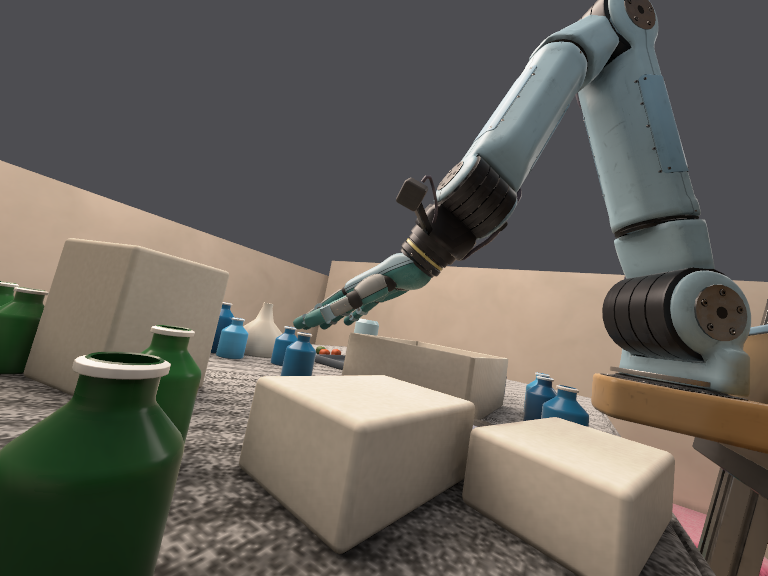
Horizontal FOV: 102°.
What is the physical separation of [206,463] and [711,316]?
0.549 metres

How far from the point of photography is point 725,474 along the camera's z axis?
0.482m

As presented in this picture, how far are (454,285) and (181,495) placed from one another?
2.371 m

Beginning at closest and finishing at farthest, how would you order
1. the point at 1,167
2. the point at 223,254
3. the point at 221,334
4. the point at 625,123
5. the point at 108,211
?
the point at 625,123, the point at 221,334, the point at 1,167, the point at 108,211, the point at 223,254

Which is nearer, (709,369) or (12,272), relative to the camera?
(709,369)

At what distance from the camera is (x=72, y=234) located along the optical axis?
1.570 metres

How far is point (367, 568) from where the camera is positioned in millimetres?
138

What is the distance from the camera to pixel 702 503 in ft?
5.110

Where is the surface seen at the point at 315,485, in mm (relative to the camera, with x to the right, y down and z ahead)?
(-34, 99, 156)

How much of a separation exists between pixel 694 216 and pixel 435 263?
14.42 inches

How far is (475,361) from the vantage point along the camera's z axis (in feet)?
1.276

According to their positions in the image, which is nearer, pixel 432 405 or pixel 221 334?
pixel 432 405

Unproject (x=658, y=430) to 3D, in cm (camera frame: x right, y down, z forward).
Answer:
(149.3, 77.5, 169.1)

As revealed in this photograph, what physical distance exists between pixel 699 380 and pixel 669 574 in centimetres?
31.6

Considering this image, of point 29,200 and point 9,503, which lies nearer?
point 9,503

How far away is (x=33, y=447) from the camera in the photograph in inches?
3.13

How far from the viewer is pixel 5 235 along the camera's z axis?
1388mm

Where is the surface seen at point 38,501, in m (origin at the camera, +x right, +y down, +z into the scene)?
(-0.082, 0.051, 0.074)

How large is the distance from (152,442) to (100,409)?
0.055 feet

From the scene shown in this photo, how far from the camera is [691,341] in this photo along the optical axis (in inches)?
14.97

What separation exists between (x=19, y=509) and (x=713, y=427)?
0.539m

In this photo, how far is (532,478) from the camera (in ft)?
0.587

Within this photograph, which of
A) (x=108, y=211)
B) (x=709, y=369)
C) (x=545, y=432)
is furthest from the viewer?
(x=108, y=211)
